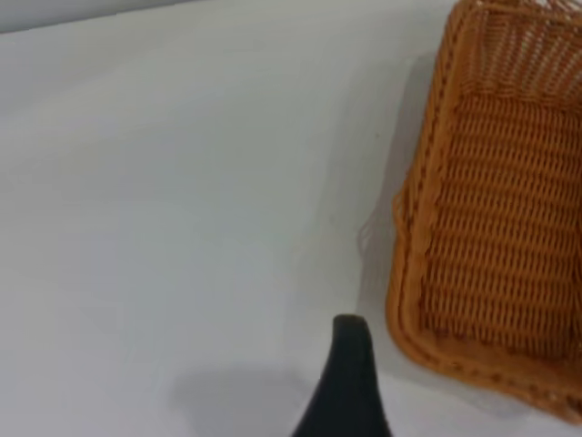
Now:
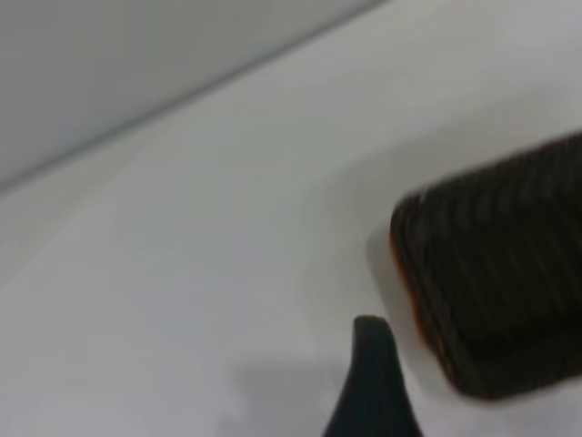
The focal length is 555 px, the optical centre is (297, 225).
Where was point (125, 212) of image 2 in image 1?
[143, 94]
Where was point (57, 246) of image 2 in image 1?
[49, 110]
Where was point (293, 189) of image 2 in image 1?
[355, 126]
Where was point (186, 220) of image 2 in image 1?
[215, 125]
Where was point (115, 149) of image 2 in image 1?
[153, 20]
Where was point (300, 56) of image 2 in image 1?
out of view
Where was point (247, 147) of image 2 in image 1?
[313, 63]
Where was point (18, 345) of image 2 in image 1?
out of view
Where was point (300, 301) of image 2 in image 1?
[328, 260]
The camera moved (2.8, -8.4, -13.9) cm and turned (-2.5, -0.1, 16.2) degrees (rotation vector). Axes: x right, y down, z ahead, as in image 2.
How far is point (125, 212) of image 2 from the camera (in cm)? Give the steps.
Same point in image 1: (143, 94)
Lens distortion: small
Without the rotation = (143, 94) rotated by (2.5, 0.1, -16.2) degrees = (108, 117)
Shift in y = 117 - 212 = -95 px
Pixels from centre = 117 - 225 = -108 px
Depth = (focal length × move down - pixels from centre × move ahead) / shift = (555 × (-8.4) - (-108) × (-13.9)) / (-95) = (-4662 - 1501.2) / (-95) = -6163.2 / (-95) = 64.9 cm
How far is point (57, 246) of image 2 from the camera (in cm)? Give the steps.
Same point in image 1: (49, 110)
Lens distortion: small
Without the rotation = (49, 110) rotated by (2.5, 0.1, -16.2) degrees = (23, 159)
Shift in y = 159 - 246 = -87 px
Pixels from centre = 159 - 225 = -66 px
Depth = (focal length × move down - pixels from centre × move ahead) / shift = (555 × (-8.4) - (-66) × (-13.9)) / (-87) = (-4662 - 917.4) / (-87) = -5579.4 / (-87) = 64.1 cm
